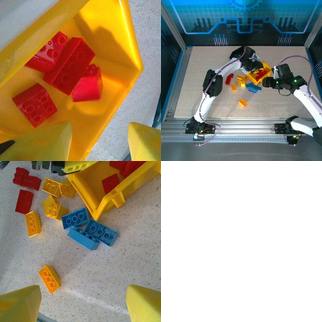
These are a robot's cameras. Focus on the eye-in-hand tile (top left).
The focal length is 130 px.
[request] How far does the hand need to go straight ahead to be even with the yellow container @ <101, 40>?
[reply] approximately 98 mm
